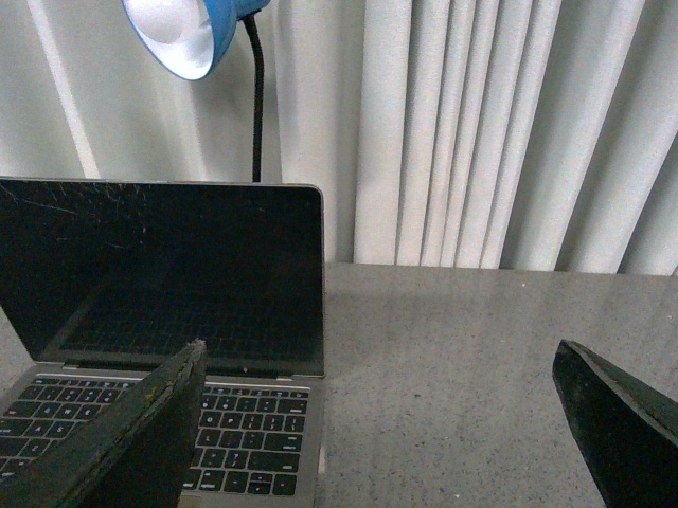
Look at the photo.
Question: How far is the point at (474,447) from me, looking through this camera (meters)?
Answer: 0.366m

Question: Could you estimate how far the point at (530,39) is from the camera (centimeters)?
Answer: 44.6cm

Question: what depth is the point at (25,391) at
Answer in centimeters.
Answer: 40.3cm

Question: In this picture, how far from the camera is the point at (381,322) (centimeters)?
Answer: 51.1cm

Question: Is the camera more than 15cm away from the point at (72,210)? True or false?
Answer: true

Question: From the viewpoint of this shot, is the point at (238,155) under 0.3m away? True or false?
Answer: false

